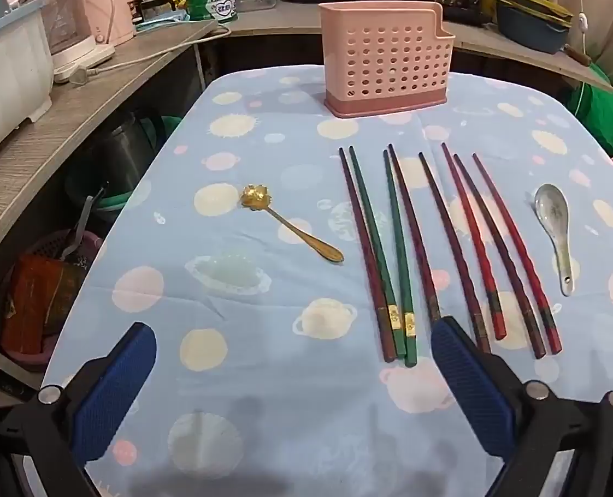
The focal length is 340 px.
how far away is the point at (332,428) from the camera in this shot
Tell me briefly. 18.6 cm or so.
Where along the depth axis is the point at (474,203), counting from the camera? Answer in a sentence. It's 30.0 cm away.
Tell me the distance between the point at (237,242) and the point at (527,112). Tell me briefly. Roughly 49.9 cm in a straight line.
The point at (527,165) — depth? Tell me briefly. Looks like 33.8 cm.
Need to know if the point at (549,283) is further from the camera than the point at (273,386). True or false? True
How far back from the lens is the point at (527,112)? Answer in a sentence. It's roughly 43.2 cm from the lens.
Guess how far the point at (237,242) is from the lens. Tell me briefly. About 28.4 cm from the camera.
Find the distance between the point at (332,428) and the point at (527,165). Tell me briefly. Around 36.2 cm.
